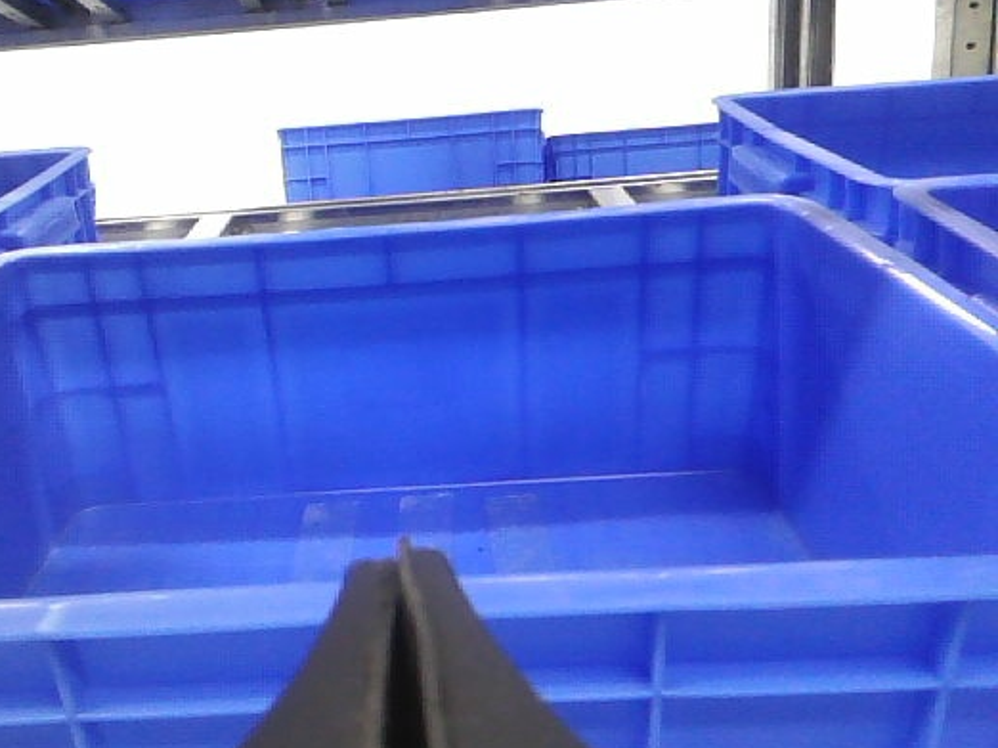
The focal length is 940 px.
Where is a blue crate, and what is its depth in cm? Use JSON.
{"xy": [477, 150], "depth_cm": 155.7}
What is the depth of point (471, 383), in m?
0.527
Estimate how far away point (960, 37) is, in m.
1.256
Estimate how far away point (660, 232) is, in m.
0.492
